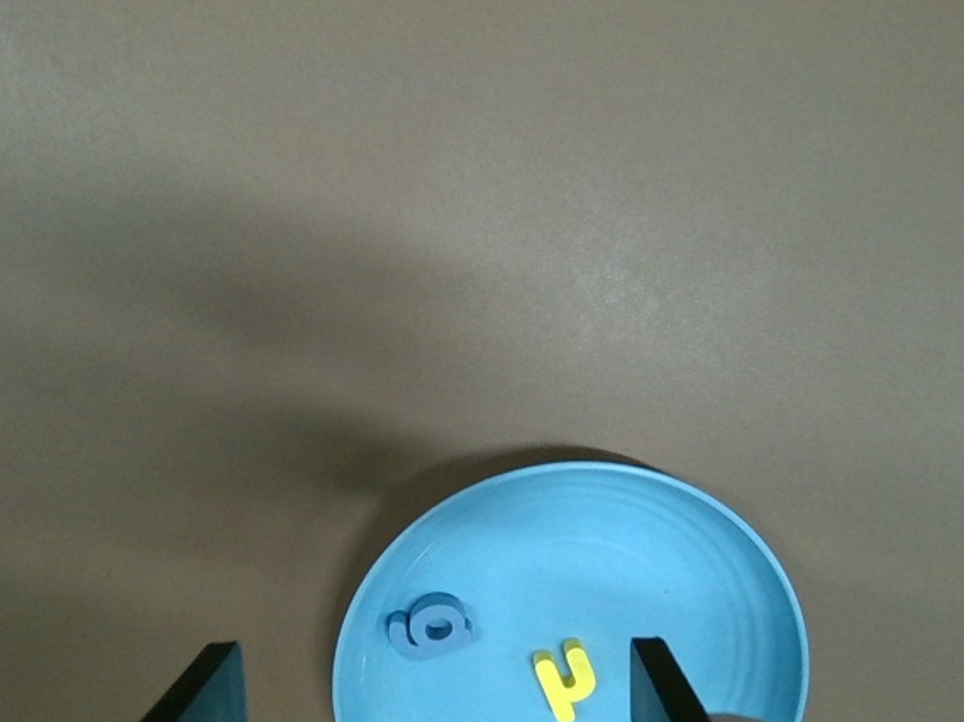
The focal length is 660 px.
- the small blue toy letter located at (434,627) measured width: 3.3 centimetres.
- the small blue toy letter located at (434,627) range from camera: 28.2 centimetres.
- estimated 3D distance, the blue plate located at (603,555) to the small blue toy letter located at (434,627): 7.9 centimetres.
